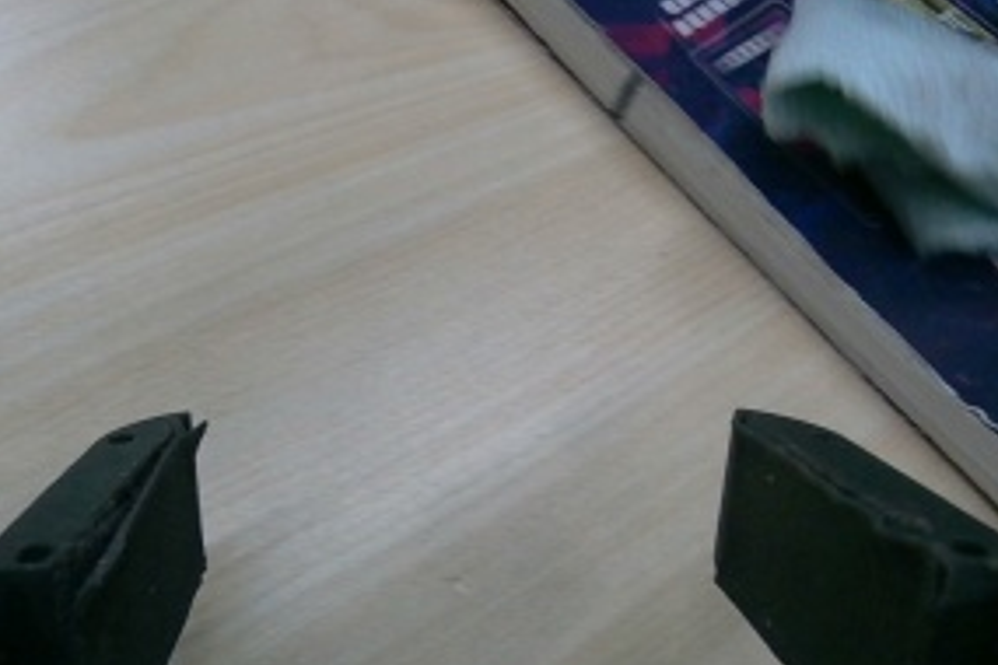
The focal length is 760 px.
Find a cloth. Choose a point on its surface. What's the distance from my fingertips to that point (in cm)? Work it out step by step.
Where the fingertips would meet: pixel (467, 453), depth ~ 11.4 cm
Cloth: pixel (992, 138), depth ~ 14.5 cm
Forward = object depth - fingertip depth = 14.5 - 11.4 = 3.1 cm
Right of the fingertips ~ 10.4 cm
Down from the fingertips ~ -5.8 cm
Straight-line distance = sqrt(forward**2 + right**2 + down**2) = sqrt(3.1**2 + 10.4**2 + (-5.8)**2) = 12.3 cm
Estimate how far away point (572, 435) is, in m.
0.136
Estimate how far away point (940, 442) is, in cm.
14.0
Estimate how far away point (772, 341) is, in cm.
15.1
